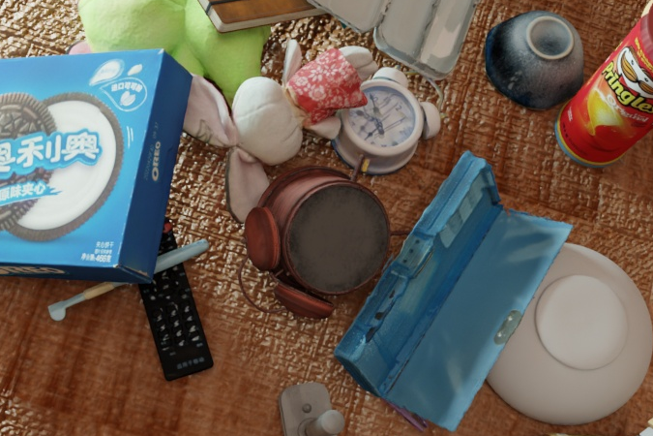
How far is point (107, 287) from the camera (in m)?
0.802
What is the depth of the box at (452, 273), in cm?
79.8
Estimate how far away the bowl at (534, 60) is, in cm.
91.5
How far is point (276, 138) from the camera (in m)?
0.780
